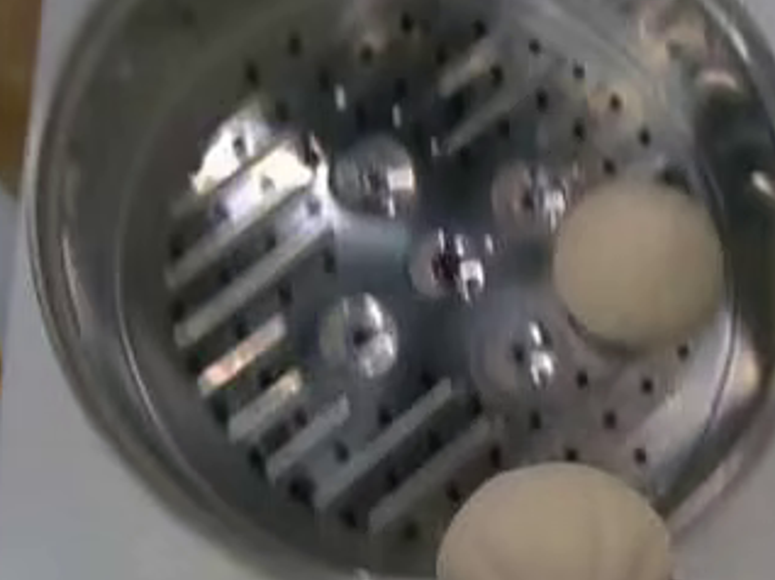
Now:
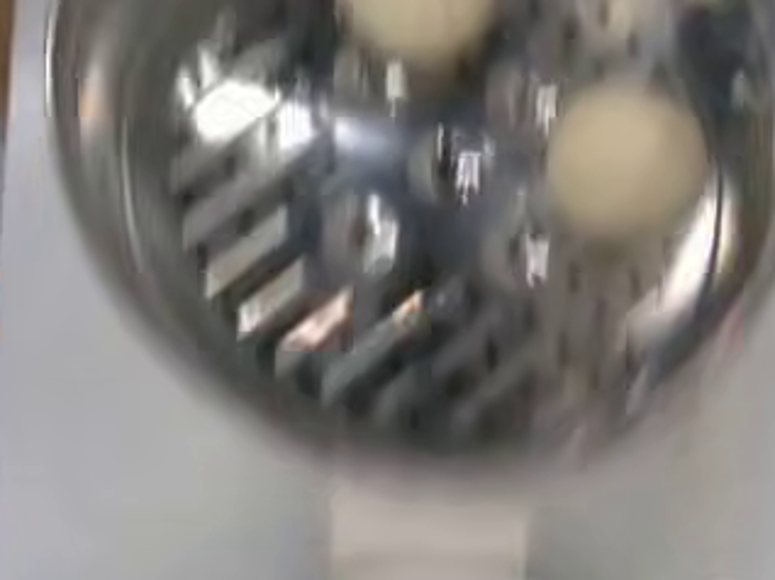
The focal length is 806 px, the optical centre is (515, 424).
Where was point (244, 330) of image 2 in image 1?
[236, 439]
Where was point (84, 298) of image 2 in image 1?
hidden
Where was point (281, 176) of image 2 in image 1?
[278, 281]
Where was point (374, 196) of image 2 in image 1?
[371, 302]
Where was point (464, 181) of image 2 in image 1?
[467, 284]
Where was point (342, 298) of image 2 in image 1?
[337, 406]
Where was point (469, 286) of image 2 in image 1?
[471, 392]
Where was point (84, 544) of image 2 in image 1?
out of view
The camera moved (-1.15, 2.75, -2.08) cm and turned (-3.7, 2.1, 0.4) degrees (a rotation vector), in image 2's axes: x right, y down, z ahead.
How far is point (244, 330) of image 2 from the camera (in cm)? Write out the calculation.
Same point in image 1: (236, 439)
Lens distortion: small
With the camera's turn undone = (236, 439) rotated by (3.7, -2.1, -0.4) degrees = (202, 389)
Parallax in y = 389 - 330 = 59 px
Pixels from centre = 389 - 424 = -35 px
Depth = (focal length * move down - pixels from centre * move ahead) / parallax = (806 * 2.75 - (-35) * (-2.08)) / 59 = (2216.5 - 72.8) / 59 = 2143.7 / 59 = 36.3 cm
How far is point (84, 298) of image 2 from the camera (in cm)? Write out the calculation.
Same point in image 1: hidden, so can't triangulate
Depth ~ 48.1 cm
